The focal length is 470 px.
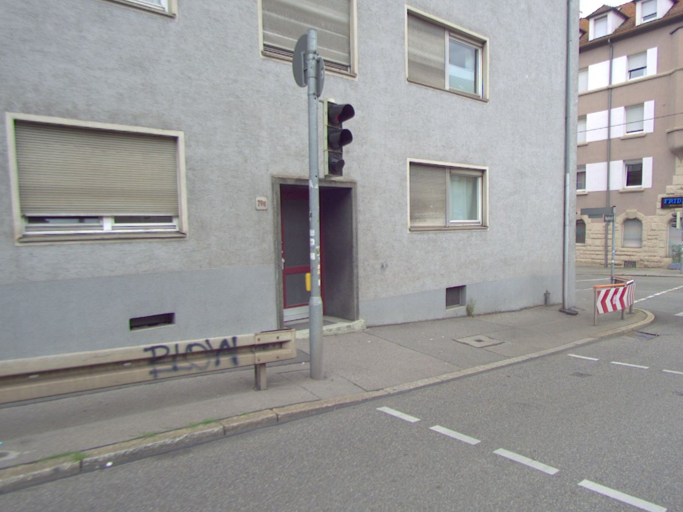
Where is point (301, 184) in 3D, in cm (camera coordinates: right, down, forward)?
(-66, -115, 792)

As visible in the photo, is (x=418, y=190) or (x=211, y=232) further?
(x=418, y=190)

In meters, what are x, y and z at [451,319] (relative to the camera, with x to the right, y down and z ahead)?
(2.20, 1.23, 9.27)

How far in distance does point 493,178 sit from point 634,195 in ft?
75.7

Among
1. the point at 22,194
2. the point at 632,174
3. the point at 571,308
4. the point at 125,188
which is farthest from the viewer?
the point at 632,174

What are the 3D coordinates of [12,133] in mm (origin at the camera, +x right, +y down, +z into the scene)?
(-3462, -1245, 5205)

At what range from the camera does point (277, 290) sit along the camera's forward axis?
7167mm

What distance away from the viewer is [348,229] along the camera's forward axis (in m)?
8.09

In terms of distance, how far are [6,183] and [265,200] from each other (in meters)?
3.03

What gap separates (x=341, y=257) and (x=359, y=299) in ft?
2.60

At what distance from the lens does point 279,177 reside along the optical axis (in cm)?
711

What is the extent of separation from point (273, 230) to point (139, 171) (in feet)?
6.38

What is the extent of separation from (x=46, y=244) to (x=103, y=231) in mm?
612

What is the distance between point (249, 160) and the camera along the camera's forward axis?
22.5 ft

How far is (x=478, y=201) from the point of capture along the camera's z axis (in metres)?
10.5

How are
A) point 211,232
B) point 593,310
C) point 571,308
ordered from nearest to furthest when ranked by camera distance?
point 211,232 → point 571,308 → point 593,310

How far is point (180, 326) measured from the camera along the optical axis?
634 centimetres

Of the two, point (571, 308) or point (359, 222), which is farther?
point (571, 308)

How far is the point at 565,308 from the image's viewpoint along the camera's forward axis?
8.65 meters

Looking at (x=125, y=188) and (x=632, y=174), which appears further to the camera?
(x=632, y=174)

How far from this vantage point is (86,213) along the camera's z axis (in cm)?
581

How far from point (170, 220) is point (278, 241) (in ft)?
5.02

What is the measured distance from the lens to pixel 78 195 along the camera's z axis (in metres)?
5.64
